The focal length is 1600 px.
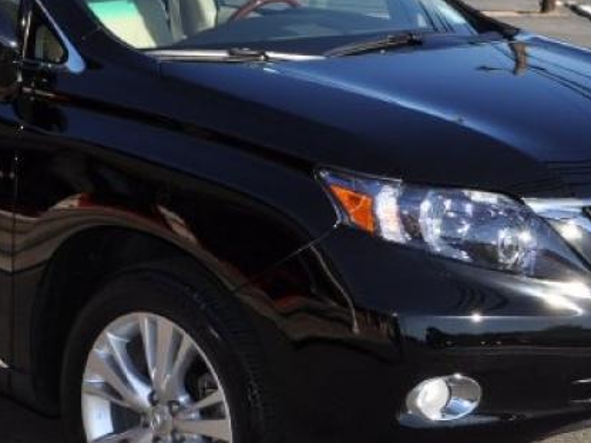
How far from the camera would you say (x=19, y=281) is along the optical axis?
4240 mm

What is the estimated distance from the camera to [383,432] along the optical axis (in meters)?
3.59

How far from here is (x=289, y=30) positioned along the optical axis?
466 cm

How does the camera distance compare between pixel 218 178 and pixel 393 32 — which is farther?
pixel 393 32

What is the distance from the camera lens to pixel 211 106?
3.90 metres

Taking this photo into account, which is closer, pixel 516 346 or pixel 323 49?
pixel 516 346

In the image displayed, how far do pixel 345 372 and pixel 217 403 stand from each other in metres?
0.40

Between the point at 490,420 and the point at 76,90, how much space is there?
54.0 inches

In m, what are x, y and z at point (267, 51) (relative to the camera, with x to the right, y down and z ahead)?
(-0.08, -0.46, 4.37)

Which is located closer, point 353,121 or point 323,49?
point 353,121

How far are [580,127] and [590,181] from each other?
28cm

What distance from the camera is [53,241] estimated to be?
13.6ft

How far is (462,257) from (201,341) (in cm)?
65

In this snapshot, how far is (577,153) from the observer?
152 inches

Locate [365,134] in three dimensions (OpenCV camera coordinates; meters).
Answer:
(0.16, -0.20, 3.73)

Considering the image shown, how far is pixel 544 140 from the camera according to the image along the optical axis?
3877mm

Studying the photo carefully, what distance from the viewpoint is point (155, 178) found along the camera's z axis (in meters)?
3.87

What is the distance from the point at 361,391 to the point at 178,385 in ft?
1.78

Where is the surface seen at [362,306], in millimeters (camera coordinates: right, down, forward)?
(146, 188, 3547)

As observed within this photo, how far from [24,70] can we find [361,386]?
53.6 inches

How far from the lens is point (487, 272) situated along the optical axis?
3.60m
